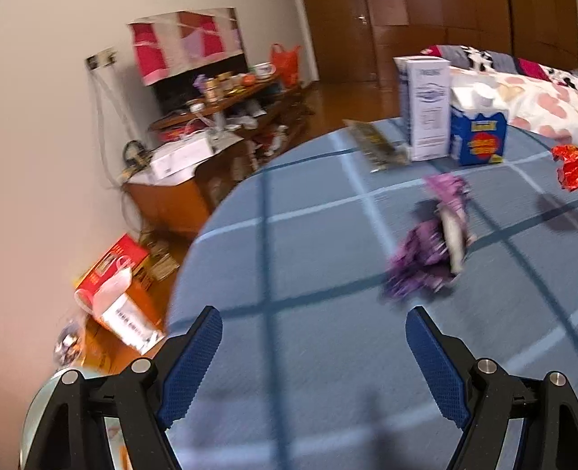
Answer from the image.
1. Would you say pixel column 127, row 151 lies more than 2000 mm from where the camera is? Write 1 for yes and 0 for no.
0
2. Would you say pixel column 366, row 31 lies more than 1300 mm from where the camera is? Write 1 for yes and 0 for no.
1
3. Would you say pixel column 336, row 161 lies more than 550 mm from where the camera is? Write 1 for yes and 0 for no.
0
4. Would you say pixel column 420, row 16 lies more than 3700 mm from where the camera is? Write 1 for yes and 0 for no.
0
